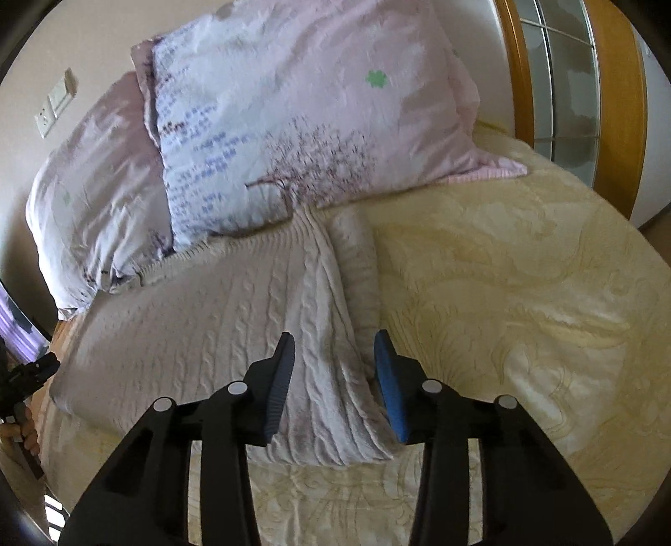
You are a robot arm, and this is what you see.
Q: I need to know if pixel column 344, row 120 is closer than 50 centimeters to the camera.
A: Yes
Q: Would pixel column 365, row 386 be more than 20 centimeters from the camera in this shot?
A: No
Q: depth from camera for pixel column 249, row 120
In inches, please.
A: I'd estimate 8.9 inches.
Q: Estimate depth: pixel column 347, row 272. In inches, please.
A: About 7.0 inches from the camera.
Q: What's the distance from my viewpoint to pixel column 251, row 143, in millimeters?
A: 236 millimeters or so.
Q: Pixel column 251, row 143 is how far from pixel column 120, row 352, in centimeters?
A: 23.9 centimeters or so.
